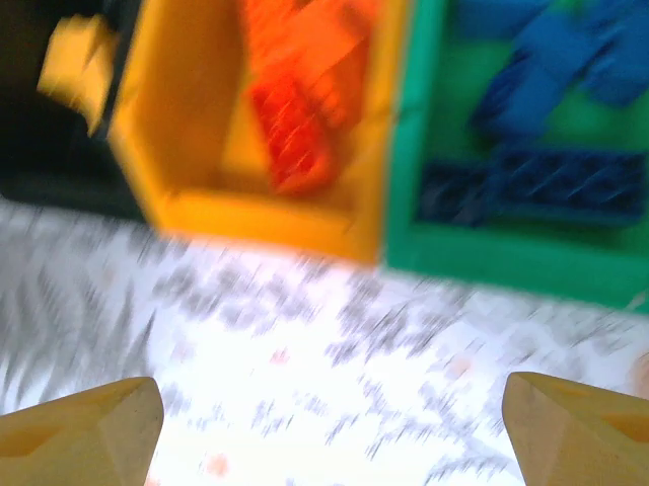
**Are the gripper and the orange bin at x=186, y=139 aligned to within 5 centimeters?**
no

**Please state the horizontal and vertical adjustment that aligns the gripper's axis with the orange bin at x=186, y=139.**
left: 2.9 inches / up: 1.3 inches

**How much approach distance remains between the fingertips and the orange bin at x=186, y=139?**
5.5 inches

